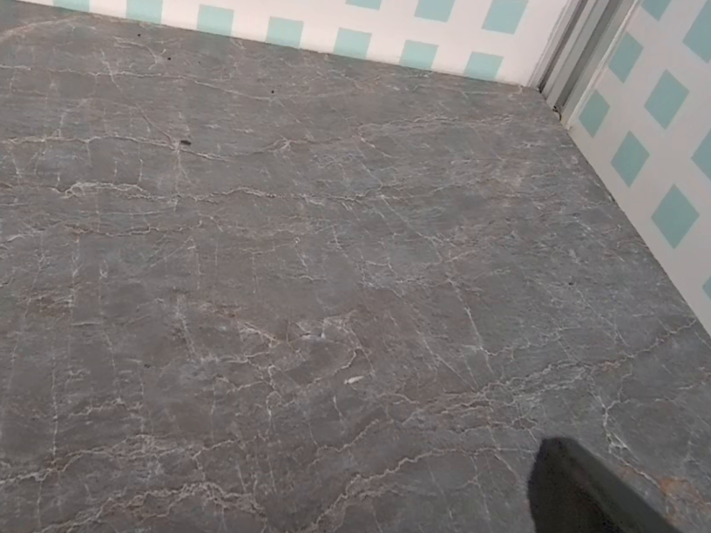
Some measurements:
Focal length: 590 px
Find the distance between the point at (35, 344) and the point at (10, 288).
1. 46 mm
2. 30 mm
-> 2. 30 mm
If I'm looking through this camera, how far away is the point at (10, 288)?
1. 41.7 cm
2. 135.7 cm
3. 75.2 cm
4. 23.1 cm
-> 4. 23.1 cm
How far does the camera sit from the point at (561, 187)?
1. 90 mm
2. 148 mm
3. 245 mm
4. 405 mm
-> 4. 405 mm
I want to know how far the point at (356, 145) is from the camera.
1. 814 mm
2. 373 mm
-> 2. 373 mm
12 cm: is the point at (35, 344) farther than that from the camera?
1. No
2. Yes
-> 2. Yes
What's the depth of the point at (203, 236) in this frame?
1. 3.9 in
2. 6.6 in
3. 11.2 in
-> 3. 11.2 in
